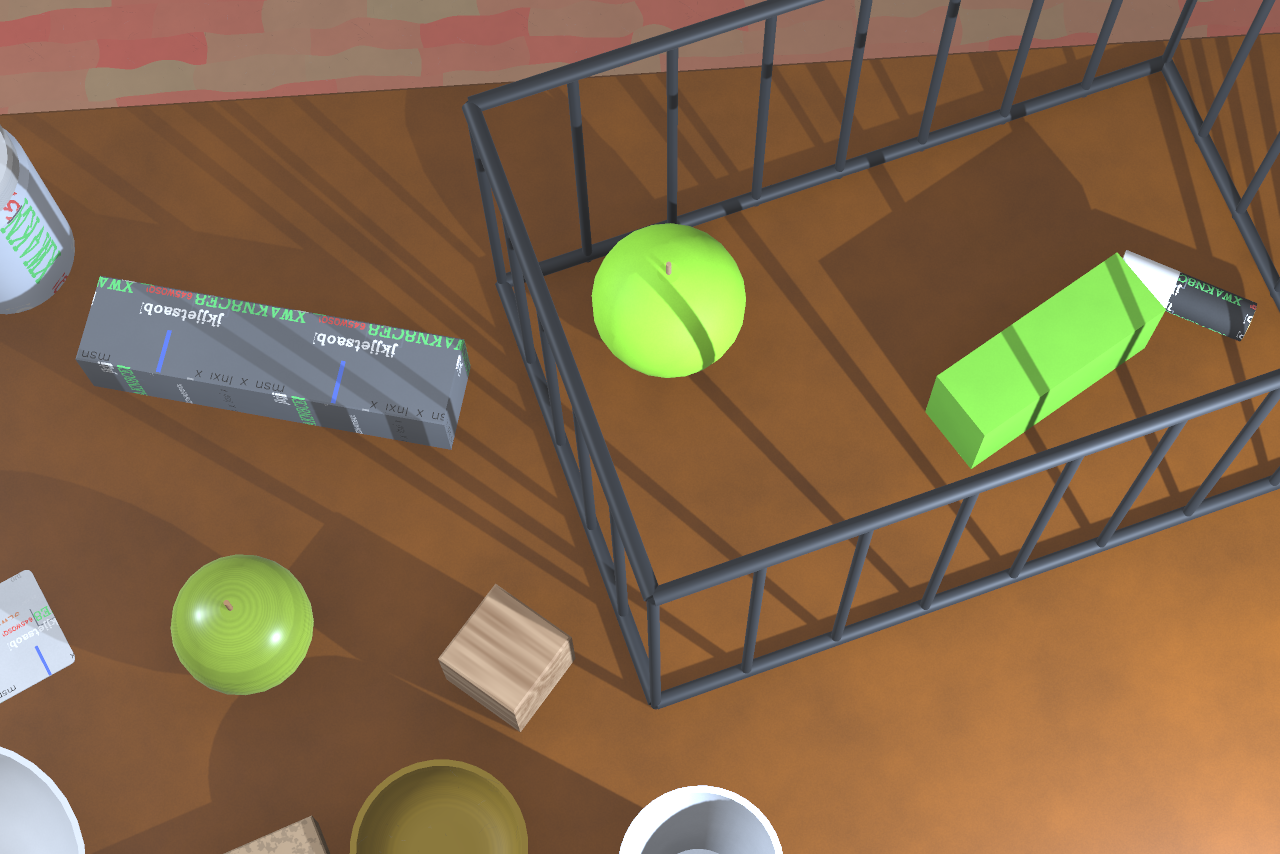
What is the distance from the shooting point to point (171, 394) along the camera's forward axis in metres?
1.109

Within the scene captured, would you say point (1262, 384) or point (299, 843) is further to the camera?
point (299, 843)

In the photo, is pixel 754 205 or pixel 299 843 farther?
pixel 754 205

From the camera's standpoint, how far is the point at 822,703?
1.063 m

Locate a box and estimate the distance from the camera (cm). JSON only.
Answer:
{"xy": [275, 362], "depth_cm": 108.3}

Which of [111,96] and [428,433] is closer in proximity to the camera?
[428,433]

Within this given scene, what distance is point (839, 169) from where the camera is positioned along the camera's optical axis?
3.751 feet

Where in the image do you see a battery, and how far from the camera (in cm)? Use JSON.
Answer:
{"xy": [1194, 298], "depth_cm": 110.8}

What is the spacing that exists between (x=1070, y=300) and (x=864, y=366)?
0.109 meters

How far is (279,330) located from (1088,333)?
392 millimetres

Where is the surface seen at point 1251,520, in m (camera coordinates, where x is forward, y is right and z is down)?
(1.090, 0.300, 0.046)

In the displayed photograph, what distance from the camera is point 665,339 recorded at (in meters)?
1.063

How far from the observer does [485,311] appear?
3.714ft

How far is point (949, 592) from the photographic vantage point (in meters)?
1.071

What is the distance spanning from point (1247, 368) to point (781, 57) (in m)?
1.157

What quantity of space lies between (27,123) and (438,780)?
0.417 metres

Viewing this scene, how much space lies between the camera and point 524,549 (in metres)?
1.090

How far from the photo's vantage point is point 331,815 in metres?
1.048

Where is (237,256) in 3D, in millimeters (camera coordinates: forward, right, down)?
(1144, -207, -88)
